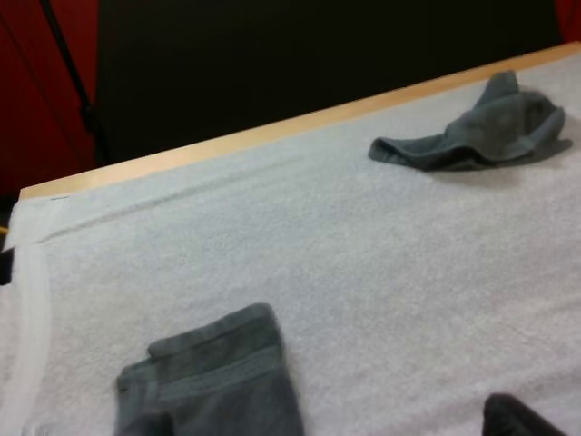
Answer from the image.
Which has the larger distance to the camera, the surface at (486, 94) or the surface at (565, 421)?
The more distant is the surface at (486, 94).
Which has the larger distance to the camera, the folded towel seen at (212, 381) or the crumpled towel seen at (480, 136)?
The more distant is the crumpled towel.
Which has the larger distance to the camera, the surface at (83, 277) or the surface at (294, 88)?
The more distant is the surface at (294, 88).
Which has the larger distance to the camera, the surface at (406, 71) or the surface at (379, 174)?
The more distant is the surface at (406, 71).
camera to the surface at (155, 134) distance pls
I'd estimate 116.7 centimetres.
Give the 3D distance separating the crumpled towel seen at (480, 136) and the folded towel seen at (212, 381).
~38.9 centimetres
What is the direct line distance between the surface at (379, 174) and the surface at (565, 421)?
Roughly 31.7 centimetres in a straight line.
